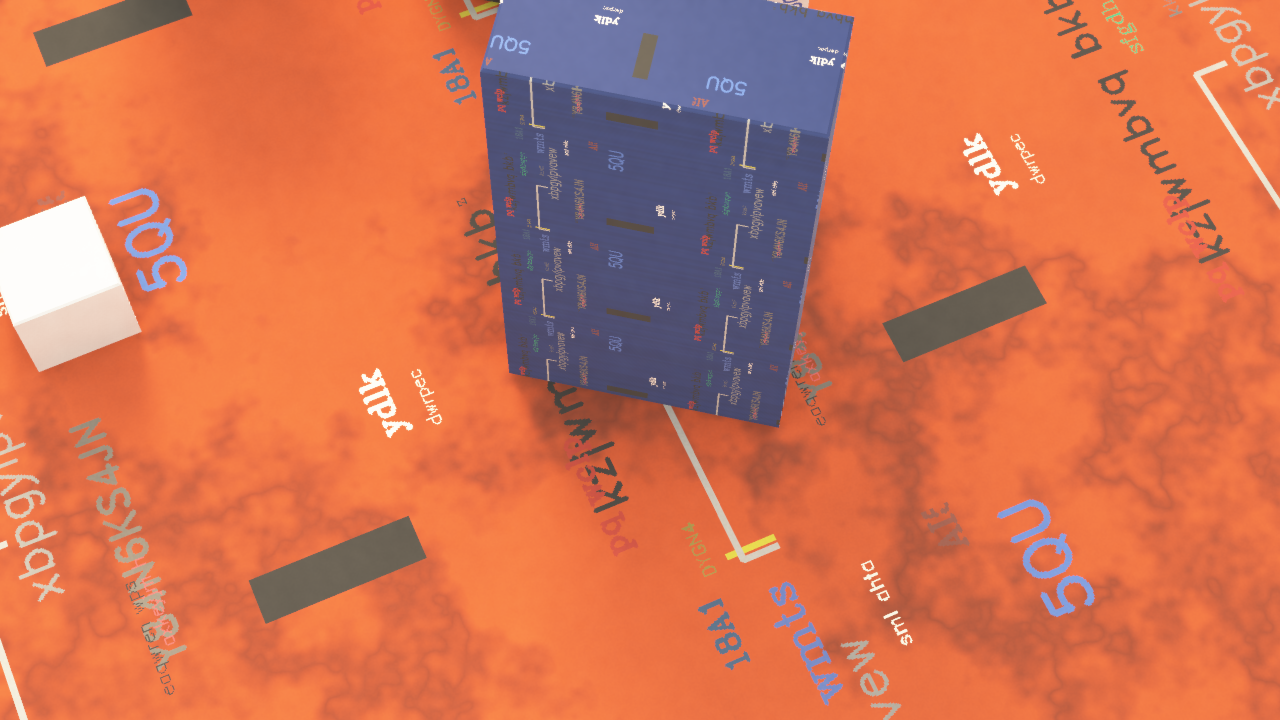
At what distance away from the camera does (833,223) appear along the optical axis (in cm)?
76.0

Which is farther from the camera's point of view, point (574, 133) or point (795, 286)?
point (795, 286)

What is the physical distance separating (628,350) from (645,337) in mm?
13

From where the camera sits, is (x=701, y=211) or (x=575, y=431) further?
(x=575, y=431)

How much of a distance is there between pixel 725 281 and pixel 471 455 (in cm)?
12.5

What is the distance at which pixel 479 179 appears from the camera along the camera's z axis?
76.5 cm

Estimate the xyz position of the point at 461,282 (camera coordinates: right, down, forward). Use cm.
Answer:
(-6.0, -2.6, 74.8)

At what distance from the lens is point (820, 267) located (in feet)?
2.469

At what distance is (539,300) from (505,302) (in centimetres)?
1.3

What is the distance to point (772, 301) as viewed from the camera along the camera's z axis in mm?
647

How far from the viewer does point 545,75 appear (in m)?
0.566

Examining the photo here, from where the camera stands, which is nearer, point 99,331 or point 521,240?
point 521,240

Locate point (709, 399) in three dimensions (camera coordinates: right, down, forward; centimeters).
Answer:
(2.3, 1.3, 71.8)

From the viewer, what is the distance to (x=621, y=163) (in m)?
0.594

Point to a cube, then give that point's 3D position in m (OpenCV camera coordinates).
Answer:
[62,285], at (-0.184, -0.024, 0.706)

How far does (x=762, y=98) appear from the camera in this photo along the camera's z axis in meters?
0.564

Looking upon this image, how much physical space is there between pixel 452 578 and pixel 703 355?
4.22 inches

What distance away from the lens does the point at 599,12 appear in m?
0.574
